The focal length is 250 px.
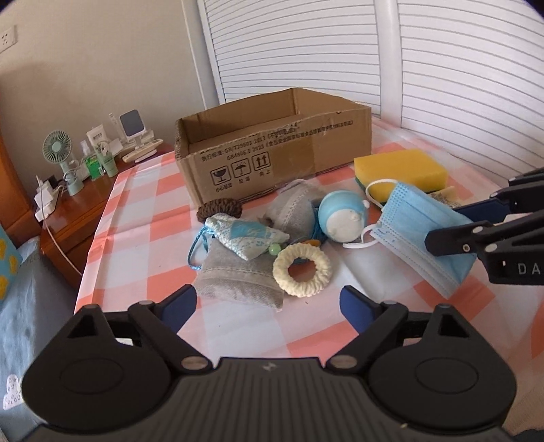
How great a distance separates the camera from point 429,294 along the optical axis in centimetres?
16.9

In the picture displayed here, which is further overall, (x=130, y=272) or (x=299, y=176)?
(x=299, y=176)

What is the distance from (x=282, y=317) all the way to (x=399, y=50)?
508 mm

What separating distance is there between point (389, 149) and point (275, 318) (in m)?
0.312

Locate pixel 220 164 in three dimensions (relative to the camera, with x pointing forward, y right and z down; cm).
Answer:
(26.4, -5.3, -6.9)

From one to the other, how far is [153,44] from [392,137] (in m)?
0.926

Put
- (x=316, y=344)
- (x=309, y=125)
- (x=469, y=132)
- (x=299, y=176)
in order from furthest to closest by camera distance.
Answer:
(x=469, y=132) → (x=299, y=176) → (x=309, y=125) → (x=316, y=344)

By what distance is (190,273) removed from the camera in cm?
23.4

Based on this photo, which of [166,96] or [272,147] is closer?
[272,147]

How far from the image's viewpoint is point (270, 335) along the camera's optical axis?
0.568ft

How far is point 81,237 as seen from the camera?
0.499 m

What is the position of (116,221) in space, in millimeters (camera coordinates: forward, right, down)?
(323, -224, -10)

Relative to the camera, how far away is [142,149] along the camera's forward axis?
66.7cm

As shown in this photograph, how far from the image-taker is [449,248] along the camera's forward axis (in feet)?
0.435

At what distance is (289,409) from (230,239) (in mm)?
168

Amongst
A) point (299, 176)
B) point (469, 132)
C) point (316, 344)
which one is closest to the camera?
point (316, 344)

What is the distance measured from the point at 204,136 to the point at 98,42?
0.701m

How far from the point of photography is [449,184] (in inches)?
10.34

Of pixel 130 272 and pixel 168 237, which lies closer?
pixel 130 272

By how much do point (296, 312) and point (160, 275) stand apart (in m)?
0.141

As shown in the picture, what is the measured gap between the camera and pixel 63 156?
548mm

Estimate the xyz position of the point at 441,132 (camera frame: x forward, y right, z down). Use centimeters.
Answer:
(39.3, 34.0, -19.1)

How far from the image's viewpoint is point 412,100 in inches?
15.94
